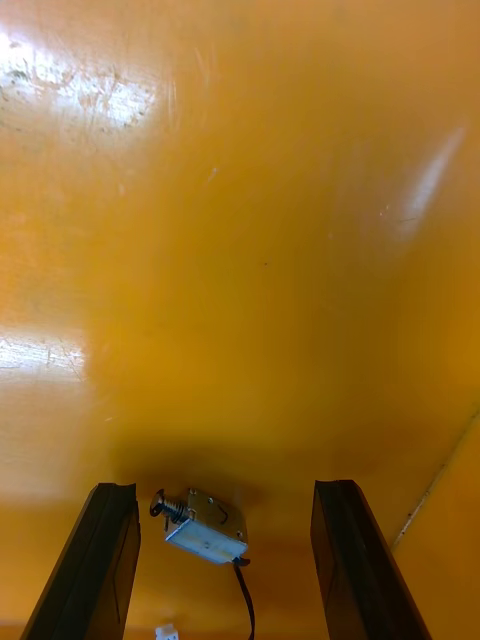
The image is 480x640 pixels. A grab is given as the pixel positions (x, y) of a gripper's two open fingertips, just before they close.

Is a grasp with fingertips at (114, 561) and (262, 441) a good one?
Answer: Yes

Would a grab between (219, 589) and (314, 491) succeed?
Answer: No

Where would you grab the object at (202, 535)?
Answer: [[164, 549], [234, 476]]

